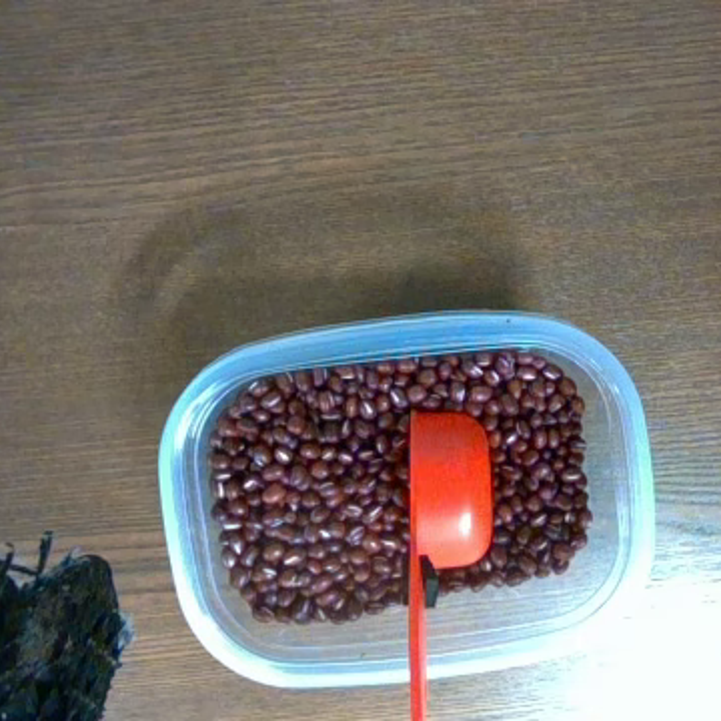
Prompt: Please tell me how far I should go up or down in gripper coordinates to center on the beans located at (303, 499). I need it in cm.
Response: Down by 6.8 centimetres.

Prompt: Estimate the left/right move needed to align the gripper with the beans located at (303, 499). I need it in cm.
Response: Left by 4.7 centimetres.

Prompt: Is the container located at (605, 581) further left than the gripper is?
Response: No.

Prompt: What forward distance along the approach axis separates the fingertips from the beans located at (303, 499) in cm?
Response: ~11.4 centimetres.

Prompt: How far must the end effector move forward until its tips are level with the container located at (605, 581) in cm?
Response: ~10.5 centimetres.

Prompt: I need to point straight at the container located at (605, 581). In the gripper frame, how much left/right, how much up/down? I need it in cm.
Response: Right by 5.9 centimetres, down by 9.6 centimetres.

